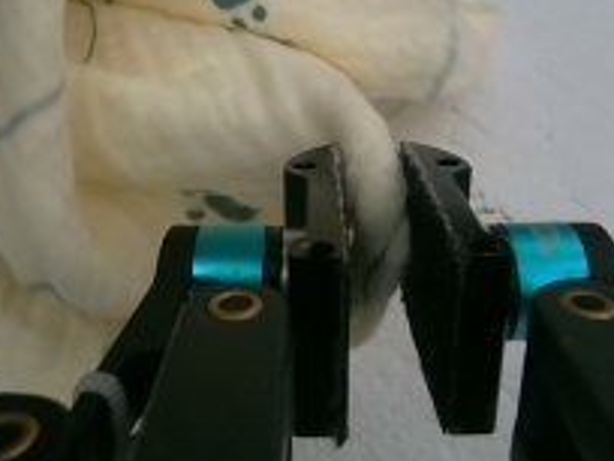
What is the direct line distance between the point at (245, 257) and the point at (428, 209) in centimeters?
approximately 2.6 centimeters
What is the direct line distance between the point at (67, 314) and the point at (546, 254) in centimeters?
approximately 8.2 centimeters
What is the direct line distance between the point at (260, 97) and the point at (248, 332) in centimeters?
approximately 7.1 centimeters
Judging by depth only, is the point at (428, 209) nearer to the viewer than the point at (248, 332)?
no
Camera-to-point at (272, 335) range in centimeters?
approximately 6.5 centimeters
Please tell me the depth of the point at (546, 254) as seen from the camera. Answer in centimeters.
approximately 7.8 centimeters
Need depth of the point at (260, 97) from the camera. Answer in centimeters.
approximately 12.6 centimeters
